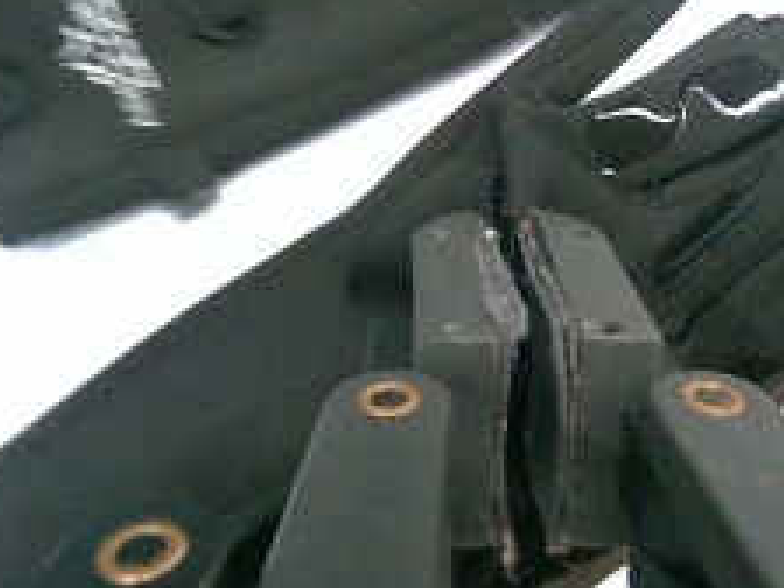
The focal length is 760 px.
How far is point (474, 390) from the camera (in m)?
0.076
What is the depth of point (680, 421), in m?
0.066
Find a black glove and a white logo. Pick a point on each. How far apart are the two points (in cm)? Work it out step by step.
Black glove: at (204, 15), depth ≈ 18.8 cm
White logo: at (99, 50), depth ≈ 18.3 cm
Difference in the image plane ≈ 2.6 cm
Depth difference = 18.8 - 18.3 = 0.5 cm
Total distance = sqrt(difference in the image plane^2 + depth difference^2) = sqrt(2.6^2 + 0.5^2) = 2.6 cm
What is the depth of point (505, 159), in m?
0.138
